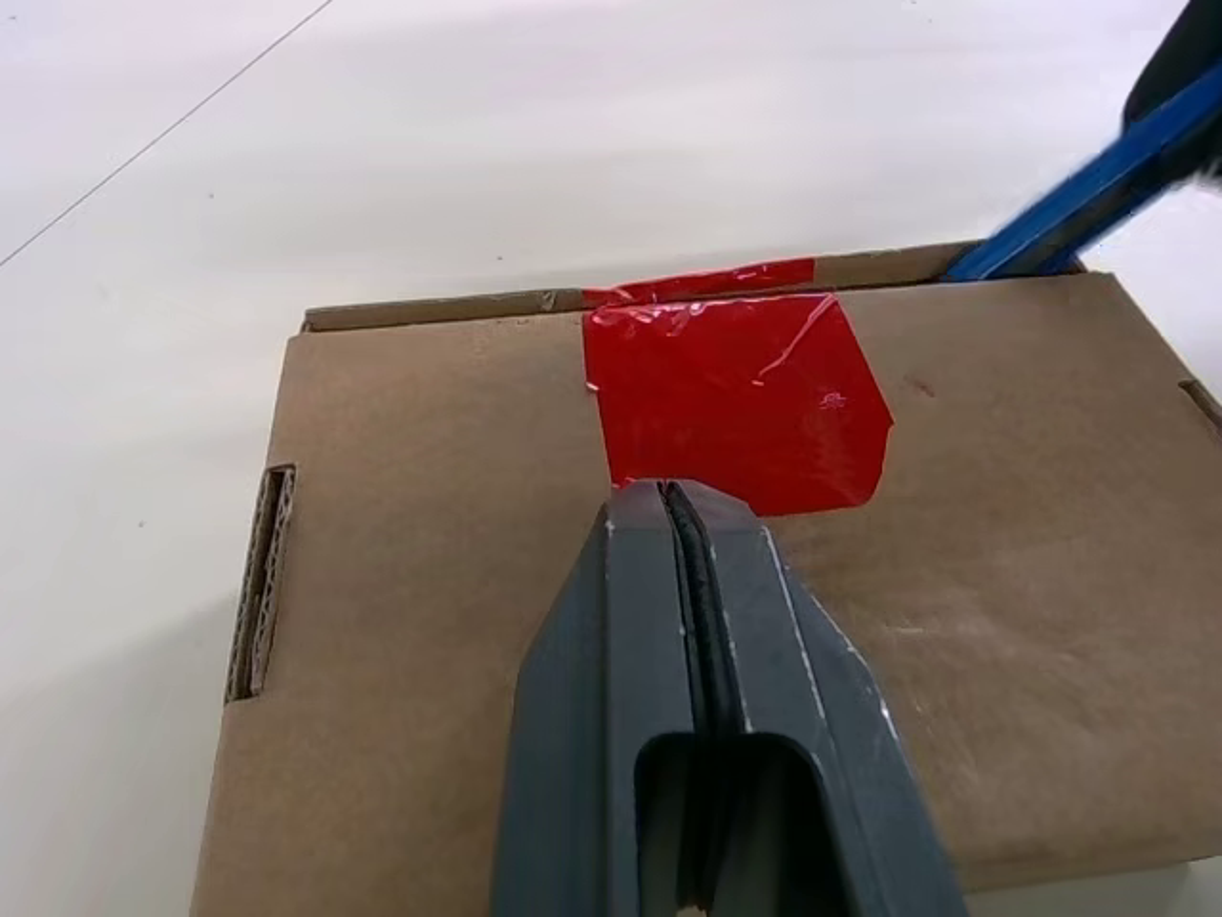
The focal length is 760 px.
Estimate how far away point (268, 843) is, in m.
0.082
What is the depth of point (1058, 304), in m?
0.131
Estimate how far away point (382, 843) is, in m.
0.082
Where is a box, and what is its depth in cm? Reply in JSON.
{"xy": [442, 556], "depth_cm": 10.3}
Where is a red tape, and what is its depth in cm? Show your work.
Pixel: (736, 398)
Edge pixels: (599, 417), (883, 399)
Size in pixels = sqrt((883 - 599)^2 + (417 - 399)^2) = 285 px
Physical size ≈ 4.3 cm
Distance from the camera = focal length * physical size / size in pixels = 760 * 4.3 / 285 = 11.5 cm
